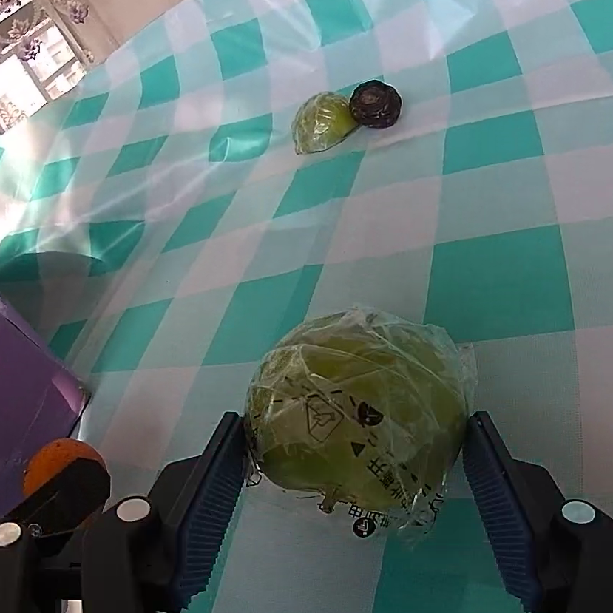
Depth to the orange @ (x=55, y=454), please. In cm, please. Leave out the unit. 14.0
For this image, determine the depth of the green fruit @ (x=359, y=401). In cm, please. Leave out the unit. 9.9
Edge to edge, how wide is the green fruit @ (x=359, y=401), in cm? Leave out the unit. 5.4
